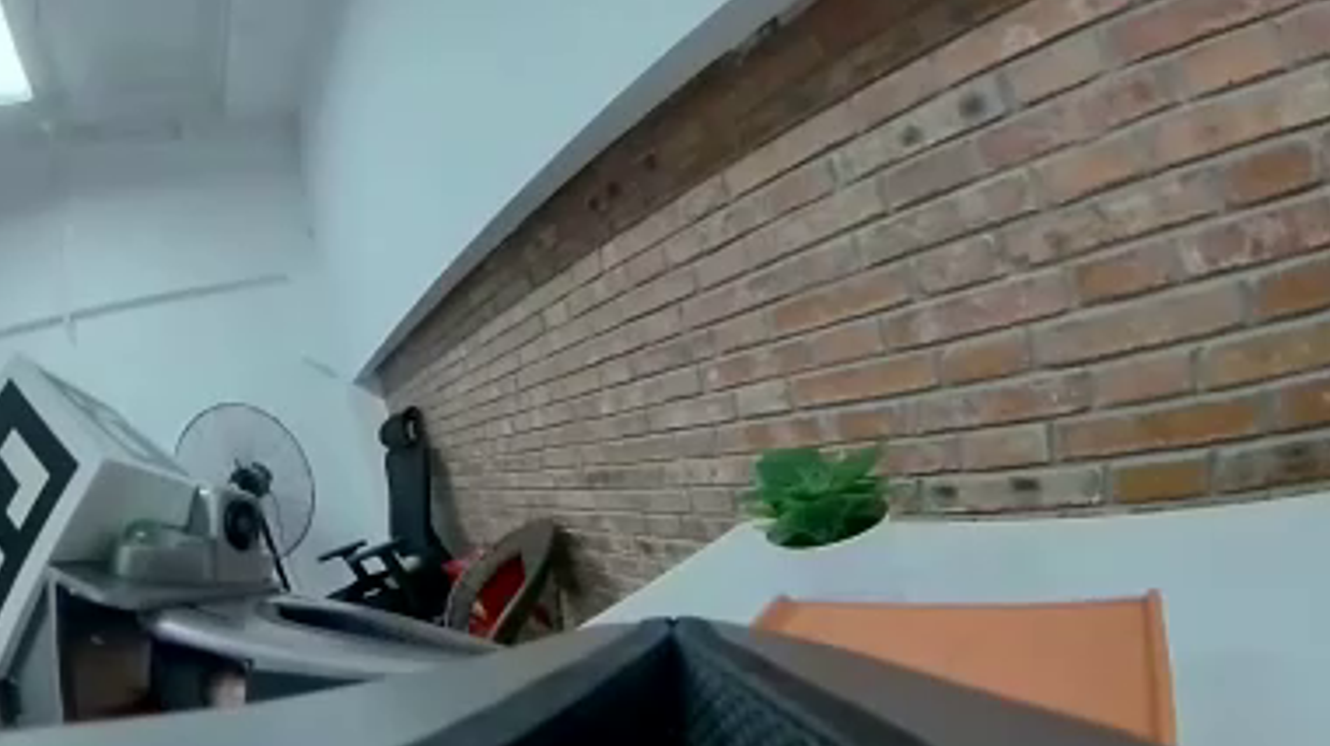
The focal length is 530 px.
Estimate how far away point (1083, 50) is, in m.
0.44
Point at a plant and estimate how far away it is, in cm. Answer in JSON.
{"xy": [817, 499], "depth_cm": 39.5}
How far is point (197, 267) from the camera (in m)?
2.33
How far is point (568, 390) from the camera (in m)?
1.31
